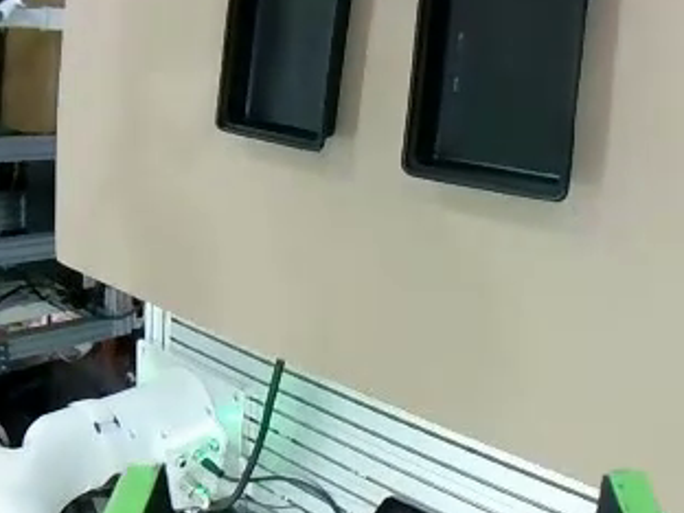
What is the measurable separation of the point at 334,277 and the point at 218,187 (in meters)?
0.175

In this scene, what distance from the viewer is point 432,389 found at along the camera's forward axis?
0.649 metres

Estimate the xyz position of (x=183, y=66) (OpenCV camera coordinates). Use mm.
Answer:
(-170, -202, 810)

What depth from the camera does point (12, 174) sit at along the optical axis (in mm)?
2438

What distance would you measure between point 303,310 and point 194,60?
0.288 meters

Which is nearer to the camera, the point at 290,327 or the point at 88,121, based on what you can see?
the point at 290,327

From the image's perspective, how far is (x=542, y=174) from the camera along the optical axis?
55.7 cm

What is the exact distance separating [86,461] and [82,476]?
21mm

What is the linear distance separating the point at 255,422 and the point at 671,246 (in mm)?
654

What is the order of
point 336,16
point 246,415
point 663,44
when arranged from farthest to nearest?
point 246,415, point 336,16, point 663,44

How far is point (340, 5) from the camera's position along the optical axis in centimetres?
63.5

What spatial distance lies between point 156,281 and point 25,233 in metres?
1.737

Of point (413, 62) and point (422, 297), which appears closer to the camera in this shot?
point (413, 62)

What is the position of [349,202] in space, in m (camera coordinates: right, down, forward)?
(0.007, -0.047, 0.683)

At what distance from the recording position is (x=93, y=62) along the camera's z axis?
922 mm

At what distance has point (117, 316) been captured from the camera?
2335mm

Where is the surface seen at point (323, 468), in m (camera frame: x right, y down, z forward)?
(-0.024, 0.261, 0.947)

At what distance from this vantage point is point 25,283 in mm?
2220

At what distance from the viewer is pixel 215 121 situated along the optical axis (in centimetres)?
73.5

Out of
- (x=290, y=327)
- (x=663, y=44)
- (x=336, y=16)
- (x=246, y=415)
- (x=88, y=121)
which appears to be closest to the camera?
(x=663, y=44)

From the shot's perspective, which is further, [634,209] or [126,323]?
[126,323]

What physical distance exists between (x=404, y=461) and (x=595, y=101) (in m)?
0.488

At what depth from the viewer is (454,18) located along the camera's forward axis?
587mm
